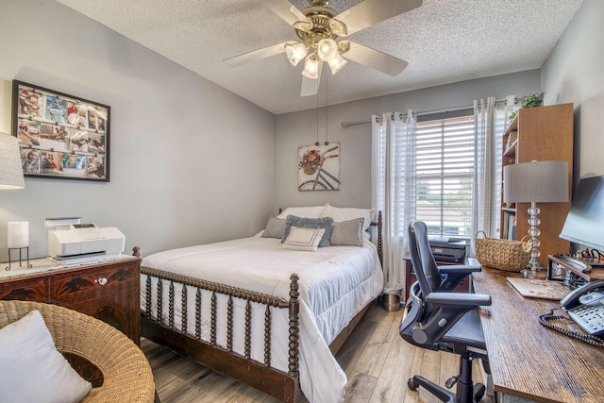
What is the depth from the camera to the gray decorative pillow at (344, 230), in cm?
287.5
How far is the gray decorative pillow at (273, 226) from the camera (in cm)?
334.8
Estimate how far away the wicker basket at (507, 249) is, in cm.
178.0
